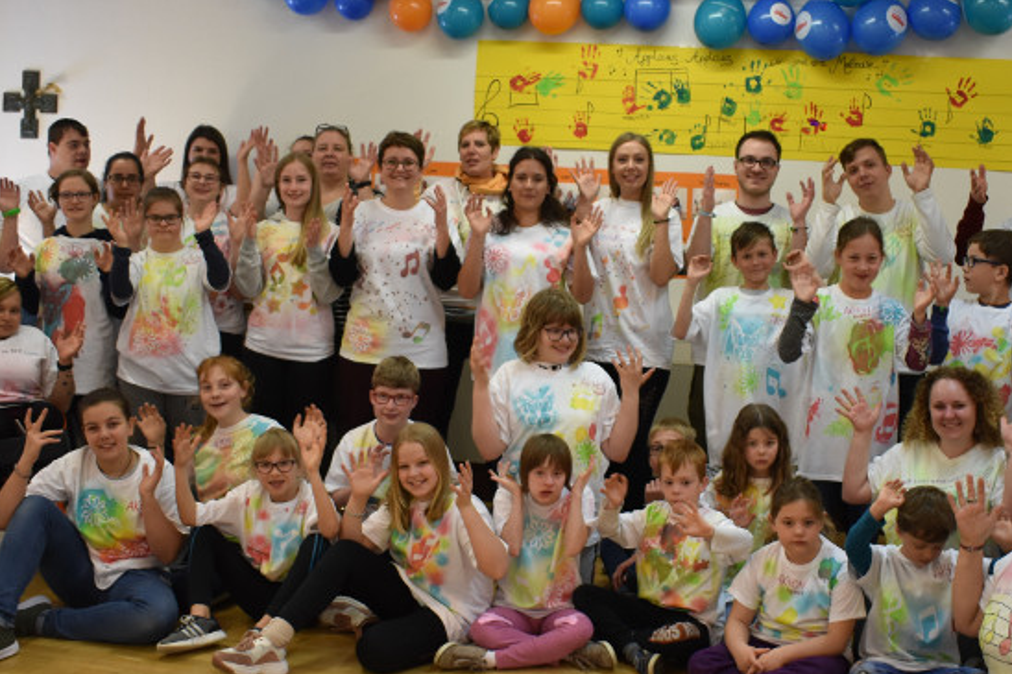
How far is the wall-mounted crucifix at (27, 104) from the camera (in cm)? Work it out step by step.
Endpoints: (58, 88), (19, 133)
Actual size ≈ 28.9 cm
Apparent size = √((58 - 19)² + (133 - 88)²) = 60 px
Focal length ≈ 1270 px
Depth = focal length × actual size / apparent size = 1270 × 28.9 / 60 = 611.7 cm
